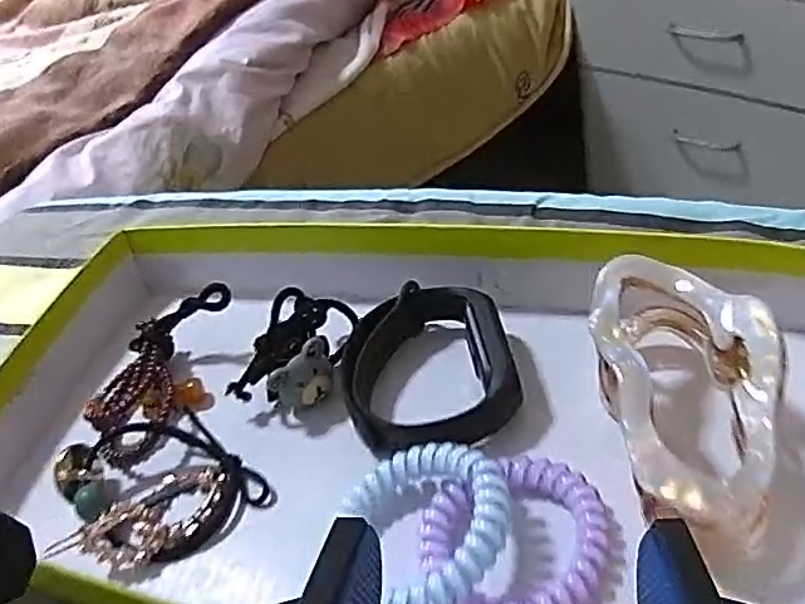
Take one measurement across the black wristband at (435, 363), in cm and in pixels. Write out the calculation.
Real size ≈ 5.4 cm
Edges: (340, 376), (513, 354)
Size in pixels = √((513 - 340)² + (376 - 354)²) = 174 px
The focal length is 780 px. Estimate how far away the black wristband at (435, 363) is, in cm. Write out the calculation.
Depth = focal length × real size / size in pixels = 780 × 5.4 / 174 = 24.2 cm
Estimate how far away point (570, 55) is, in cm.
100.4
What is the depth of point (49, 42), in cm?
95.4
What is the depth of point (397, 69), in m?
0.83
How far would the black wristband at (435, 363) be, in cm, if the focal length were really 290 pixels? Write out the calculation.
Depth = focal length × real size / size in pixels = 290 × 5.4 / 174 = 9.0 cm
